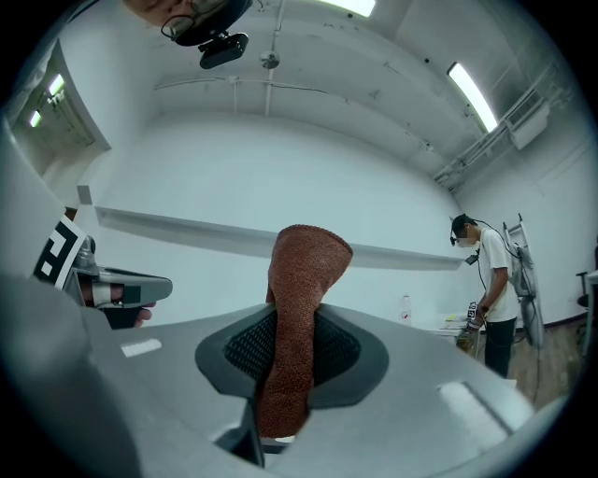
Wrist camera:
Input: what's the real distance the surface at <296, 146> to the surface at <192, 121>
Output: approx. 5 ft
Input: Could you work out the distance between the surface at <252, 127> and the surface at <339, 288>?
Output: approx. 6 ft
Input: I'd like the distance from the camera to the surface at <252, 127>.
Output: approx. 4 ft
